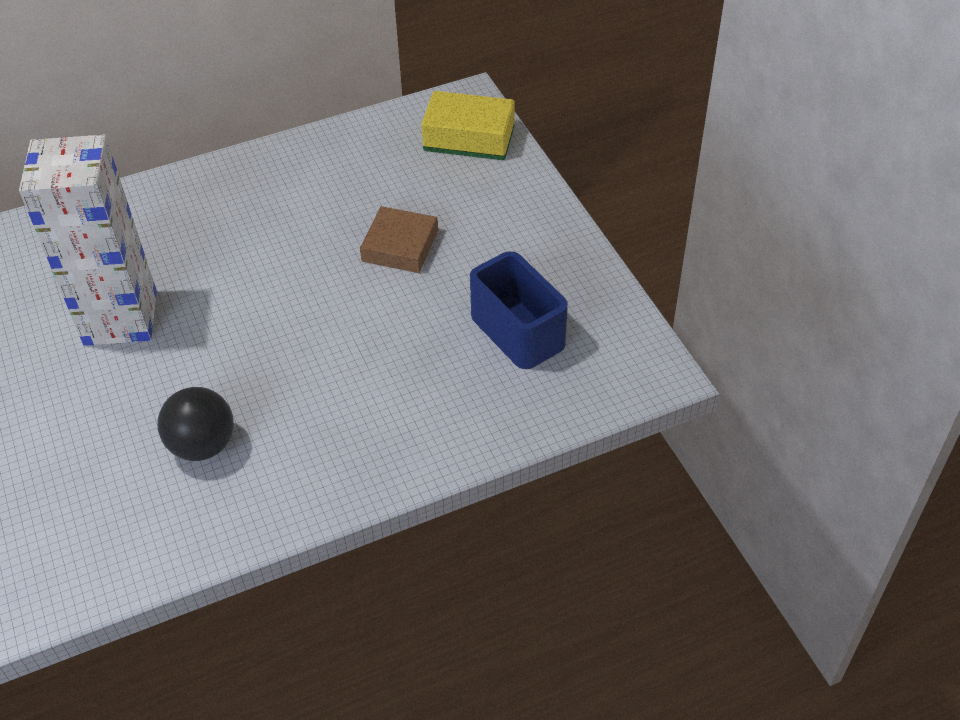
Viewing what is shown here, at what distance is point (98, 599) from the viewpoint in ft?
3.349

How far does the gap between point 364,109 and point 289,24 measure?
1.247ft

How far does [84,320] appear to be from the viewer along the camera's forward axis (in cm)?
117.2

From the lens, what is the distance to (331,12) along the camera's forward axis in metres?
1.744

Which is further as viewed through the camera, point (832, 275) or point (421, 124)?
point (832, 275)

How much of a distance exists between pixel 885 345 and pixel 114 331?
0.894 metres

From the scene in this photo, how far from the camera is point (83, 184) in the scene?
3.425ft

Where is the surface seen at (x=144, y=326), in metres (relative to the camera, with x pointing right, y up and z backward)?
(-0.326, 0.033, -1.185)

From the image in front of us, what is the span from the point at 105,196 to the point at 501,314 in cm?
37.1

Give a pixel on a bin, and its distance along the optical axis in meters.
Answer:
(524, 304), 1.216 meters

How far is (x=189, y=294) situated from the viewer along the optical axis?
1242mm

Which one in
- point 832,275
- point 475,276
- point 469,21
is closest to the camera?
point 475,276

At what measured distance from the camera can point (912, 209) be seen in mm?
1338

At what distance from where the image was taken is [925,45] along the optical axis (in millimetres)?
1231

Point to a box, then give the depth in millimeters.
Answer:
[399, 239], 1256 millimeters

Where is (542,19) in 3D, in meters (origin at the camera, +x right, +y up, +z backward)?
(0.158, 0.862, -3.088)

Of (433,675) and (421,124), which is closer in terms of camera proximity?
(421,124)

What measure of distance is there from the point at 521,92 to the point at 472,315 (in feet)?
5.904

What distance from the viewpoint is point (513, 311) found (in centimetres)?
121.4
